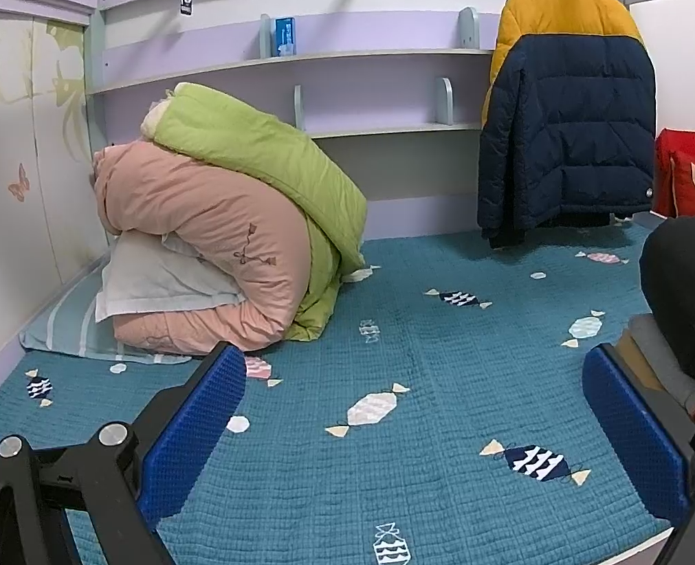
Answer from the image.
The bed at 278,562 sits 18.6 inches from the camera.
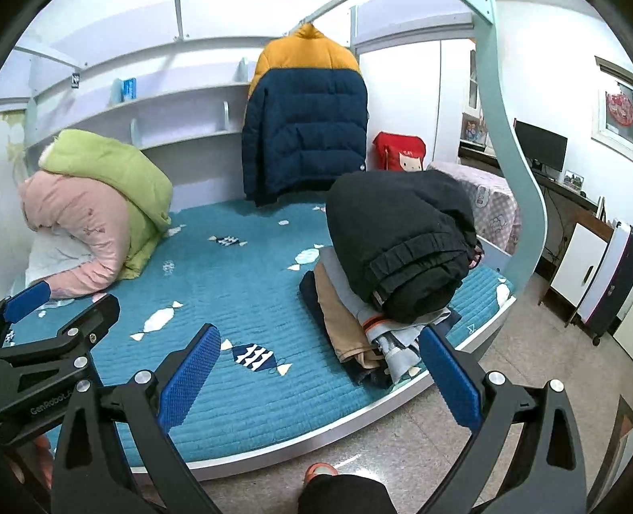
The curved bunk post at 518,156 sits 22.3 inches from the camera.
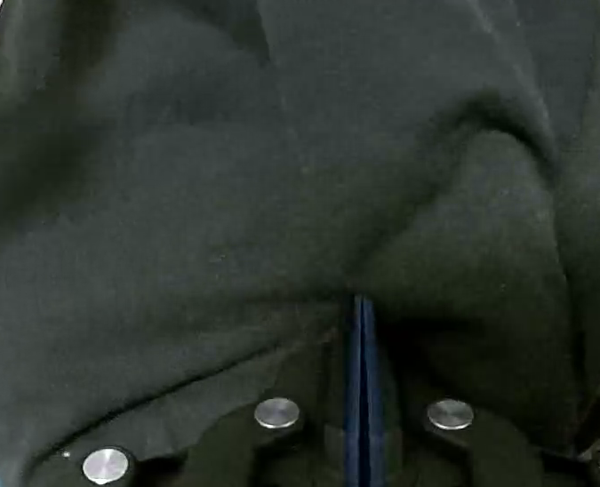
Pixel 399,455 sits 3.2 inches from the camera.
